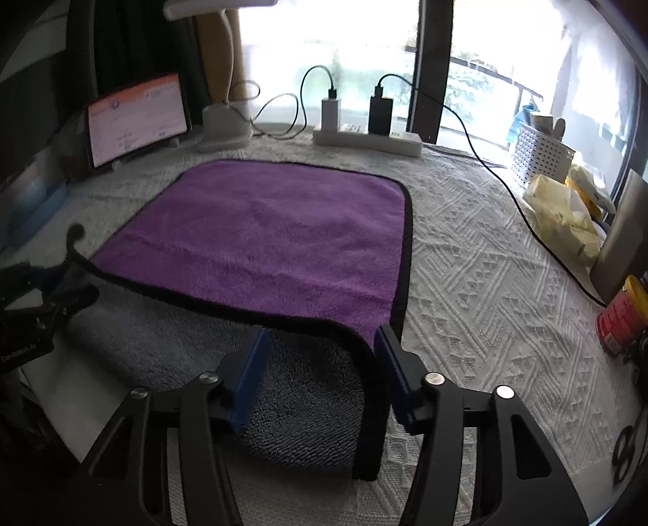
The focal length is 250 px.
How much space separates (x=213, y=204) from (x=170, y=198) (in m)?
0.07

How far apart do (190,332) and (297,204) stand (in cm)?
15.6

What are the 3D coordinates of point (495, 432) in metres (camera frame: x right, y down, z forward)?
(0.051, 0.049, 0.046)

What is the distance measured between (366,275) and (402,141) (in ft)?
1.00

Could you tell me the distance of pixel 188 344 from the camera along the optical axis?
0.13 m

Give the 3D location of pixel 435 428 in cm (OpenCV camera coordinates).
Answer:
(3.1, 4.5, 5.2)

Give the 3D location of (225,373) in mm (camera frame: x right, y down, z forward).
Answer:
(-33, 38, 77)

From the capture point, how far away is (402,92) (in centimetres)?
49.9

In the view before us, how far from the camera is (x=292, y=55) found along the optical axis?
444 mm

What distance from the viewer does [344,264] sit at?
183 mm

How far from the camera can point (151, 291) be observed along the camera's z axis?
157mm

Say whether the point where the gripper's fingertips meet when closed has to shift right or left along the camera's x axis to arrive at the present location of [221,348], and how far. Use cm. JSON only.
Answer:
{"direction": "left", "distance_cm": 5.8}

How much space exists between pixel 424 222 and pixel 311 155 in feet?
0.69

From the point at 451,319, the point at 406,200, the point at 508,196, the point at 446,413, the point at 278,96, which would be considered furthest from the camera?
the point at 278,96

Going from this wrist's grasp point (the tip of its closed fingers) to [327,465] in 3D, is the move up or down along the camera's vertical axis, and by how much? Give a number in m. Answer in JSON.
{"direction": "down", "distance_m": 0.051}

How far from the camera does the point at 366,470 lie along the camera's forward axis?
8.1cm

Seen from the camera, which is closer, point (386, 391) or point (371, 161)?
point (386, 391)

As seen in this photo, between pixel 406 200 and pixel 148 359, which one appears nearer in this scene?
pixel 148 359

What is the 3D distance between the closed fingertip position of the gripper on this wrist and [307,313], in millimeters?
25

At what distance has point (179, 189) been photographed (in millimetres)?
271

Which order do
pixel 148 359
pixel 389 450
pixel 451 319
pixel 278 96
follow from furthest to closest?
1. pixel 278 96
2. pixel 451 319
3. pixel 148 359
4. pixel 389 450

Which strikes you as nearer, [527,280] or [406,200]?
[527,280]

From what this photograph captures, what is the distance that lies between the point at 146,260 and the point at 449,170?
0.42 m

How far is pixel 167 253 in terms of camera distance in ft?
0.61

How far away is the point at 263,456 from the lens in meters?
0.09

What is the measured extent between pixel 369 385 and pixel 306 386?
0.105 feet

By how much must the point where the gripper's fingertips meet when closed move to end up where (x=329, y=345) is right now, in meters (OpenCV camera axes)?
(0.004, 0.008, 0.004)
